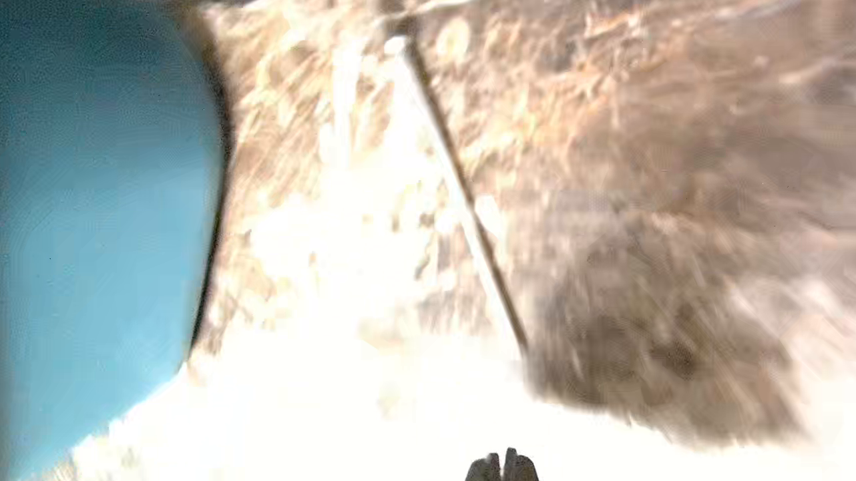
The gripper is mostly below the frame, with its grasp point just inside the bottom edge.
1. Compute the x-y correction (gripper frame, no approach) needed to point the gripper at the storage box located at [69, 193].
left: 9.1 centimetres; up: 4.9 centimetres
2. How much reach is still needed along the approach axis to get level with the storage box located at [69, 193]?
about 2.4 centimetres
